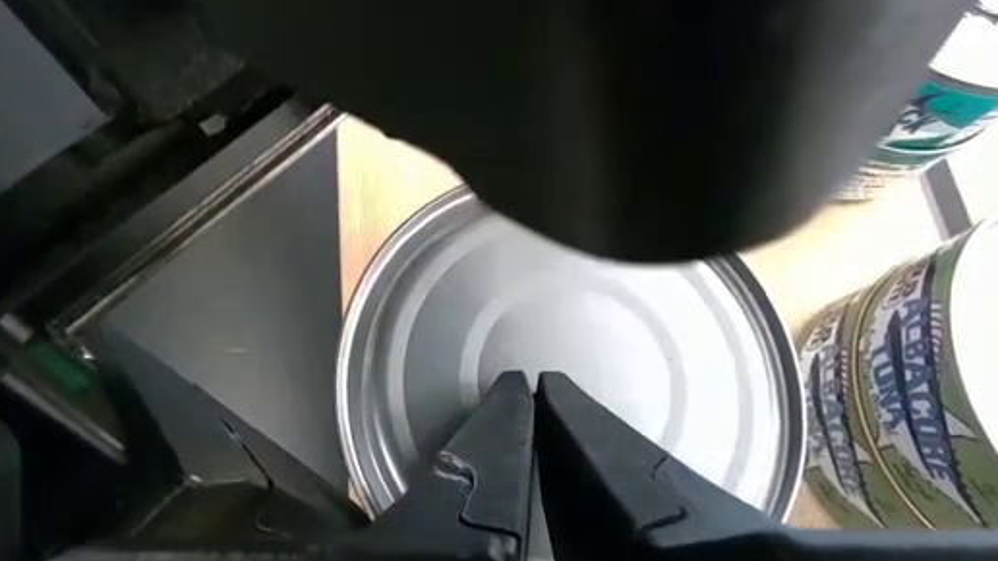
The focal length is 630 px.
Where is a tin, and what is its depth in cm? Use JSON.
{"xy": [480, 302], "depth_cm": 11.6}
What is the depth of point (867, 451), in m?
0.146
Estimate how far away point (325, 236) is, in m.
0.156
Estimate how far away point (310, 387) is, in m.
0.146
